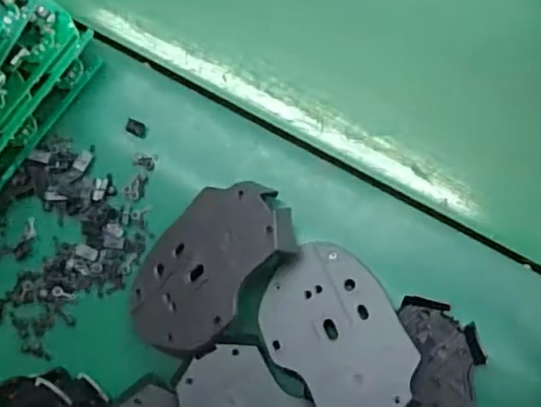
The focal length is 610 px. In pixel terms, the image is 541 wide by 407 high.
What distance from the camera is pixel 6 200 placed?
41.3 cm

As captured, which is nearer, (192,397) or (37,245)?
(192,397)

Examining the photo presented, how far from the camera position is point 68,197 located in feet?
1.318

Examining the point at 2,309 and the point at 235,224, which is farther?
the point at 2,309

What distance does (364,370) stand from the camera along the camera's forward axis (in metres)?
0.336

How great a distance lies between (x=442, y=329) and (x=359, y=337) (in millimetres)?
49

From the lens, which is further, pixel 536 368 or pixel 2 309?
pixel 2 309

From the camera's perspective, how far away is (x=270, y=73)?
405 mm

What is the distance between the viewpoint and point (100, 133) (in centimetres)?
40.9

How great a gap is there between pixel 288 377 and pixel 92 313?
0.445 ft

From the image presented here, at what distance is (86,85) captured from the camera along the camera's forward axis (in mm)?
413

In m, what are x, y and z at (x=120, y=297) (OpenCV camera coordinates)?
(-0.095, 0.060, 0.390)

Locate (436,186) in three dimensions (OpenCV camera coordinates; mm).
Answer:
(103, -10, 373)

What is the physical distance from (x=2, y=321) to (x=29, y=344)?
0.025 m

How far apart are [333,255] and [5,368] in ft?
0.749

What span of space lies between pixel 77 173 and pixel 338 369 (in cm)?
20.9

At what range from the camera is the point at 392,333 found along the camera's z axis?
337mm

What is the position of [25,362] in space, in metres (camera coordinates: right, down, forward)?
(-0.160, 0.104, 0.398)

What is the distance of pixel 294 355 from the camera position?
1.139 ft

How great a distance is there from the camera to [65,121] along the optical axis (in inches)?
16.33

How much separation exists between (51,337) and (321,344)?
17.9 cm
